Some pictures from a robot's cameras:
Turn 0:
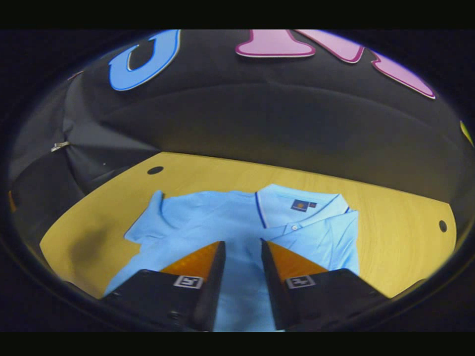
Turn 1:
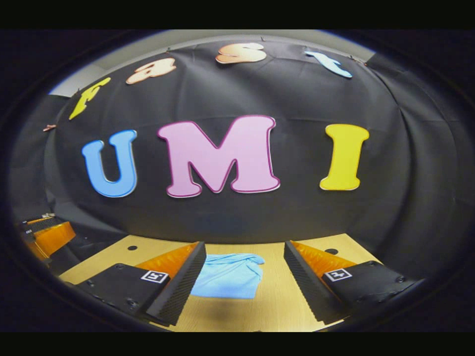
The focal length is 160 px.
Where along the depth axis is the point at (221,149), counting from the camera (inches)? About 22.2 inches.
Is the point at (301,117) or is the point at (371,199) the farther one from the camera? It's the point at (371,199).
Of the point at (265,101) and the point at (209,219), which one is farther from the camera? Looks like the point at (209,219).
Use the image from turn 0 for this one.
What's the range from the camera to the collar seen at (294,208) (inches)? Looks like 10.6 inches.
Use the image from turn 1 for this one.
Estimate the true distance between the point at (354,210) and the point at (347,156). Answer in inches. 13.3 inches or so.
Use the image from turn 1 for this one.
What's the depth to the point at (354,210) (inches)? I'd estimate 25.3 inches.
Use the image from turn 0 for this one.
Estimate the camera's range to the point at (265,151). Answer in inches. I'd estimate 15.5 inches.
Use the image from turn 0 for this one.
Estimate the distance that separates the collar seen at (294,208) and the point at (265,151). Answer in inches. That's roughly 7.5 inches.
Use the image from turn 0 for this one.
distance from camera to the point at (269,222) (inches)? That's 9.6 inches.
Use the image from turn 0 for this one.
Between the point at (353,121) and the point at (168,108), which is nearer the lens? Closer: the point at (353,121)
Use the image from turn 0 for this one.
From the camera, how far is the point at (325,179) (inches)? About 14.1 inches.
